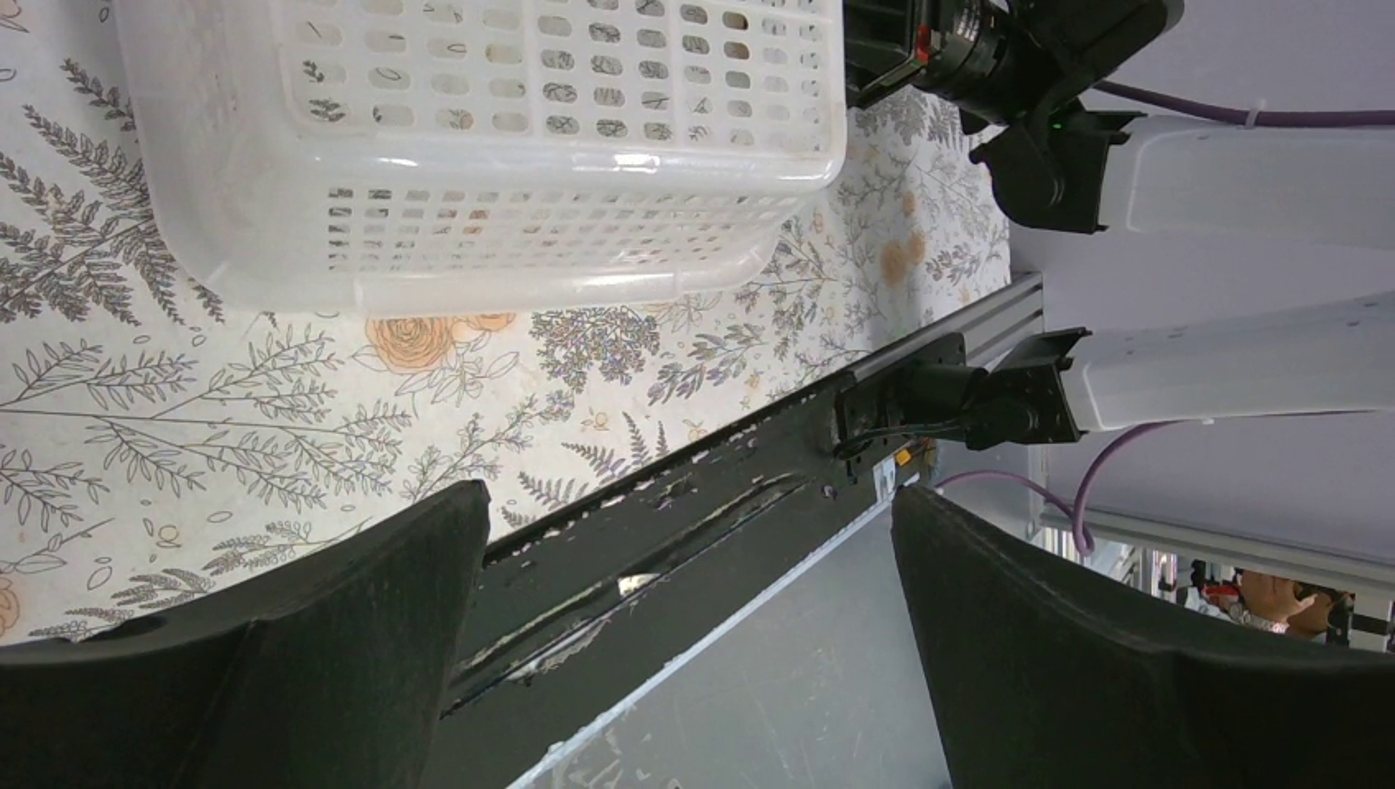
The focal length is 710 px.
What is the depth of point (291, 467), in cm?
28.7
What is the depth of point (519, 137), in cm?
20.6
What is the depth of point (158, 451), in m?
0.256
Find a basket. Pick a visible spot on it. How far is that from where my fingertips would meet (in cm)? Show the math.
Where the fingertips would meet: pixel (691, 491), depth ≈ 14.9 cm
Basket: pixel (428, 156), depth ≈ 19.8 cm
Forward = object depth − fingertip depth = 19.8 − 14.9 = 4.9 cm
Right of the fingertips ≈ -7.5 cm
Down from the fingertips ≈ -8.8 cm
Distance = √(forward² + right² + down²) = √(4.9² + (-7.5)² + (-8.8)²) = 12.6 cm
